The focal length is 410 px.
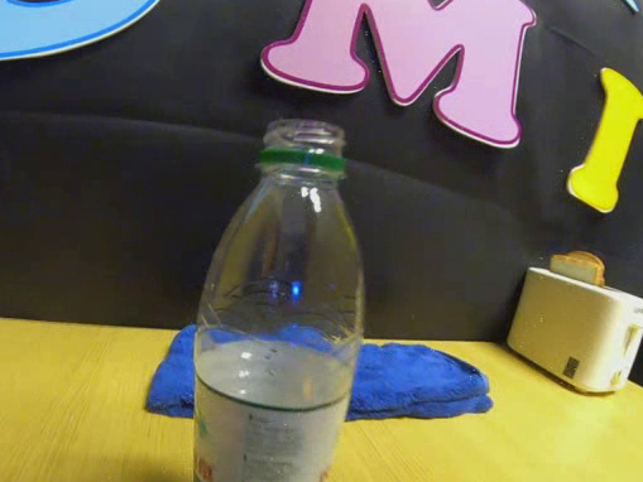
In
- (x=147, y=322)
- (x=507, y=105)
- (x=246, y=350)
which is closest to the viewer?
(x=246, y=350)

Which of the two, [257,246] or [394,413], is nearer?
[257,246]

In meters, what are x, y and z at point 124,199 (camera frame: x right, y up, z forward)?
(-0.210, 0.059, 0.402)

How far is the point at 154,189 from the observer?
410 millimetres

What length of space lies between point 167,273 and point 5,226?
0.207 m

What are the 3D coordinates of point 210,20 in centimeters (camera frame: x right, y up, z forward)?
(-10.8, 28.9, 38.0)

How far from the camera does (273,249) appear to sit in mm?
123

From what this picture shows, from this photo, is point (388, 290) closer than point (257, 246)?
No

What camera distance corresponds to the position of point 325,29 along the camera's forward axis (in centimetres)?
42.2

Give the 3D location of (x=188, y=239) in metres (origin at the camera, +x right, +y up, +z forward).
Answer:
(-0.147, 0.006, 0.436)

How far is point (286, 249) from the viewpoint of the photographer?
0.123 meters

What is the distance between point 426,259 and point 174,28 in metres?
0.454

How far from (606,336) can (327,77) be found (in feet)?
1.707

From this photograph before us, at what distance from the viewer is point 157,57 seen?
373 mm

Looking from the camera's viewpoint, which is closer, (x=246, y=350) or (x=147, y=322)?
(x=246, y=350)

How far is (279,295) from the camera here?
0.397 ft

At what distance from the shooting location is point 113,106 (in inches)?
14.61

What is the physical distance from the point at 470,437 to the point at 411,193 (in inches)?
13.15

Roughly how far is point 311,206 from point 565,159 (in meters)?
0.653

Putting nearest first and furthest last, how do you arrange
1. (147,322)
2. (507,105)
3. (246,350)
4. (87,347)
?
(246,350), (87,347), (147,322), (507,105)

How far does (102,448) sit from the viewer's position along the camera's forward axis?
0.211 metres

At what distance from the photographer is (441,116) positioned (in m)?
0.495

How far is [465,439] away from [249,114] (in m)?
0.430
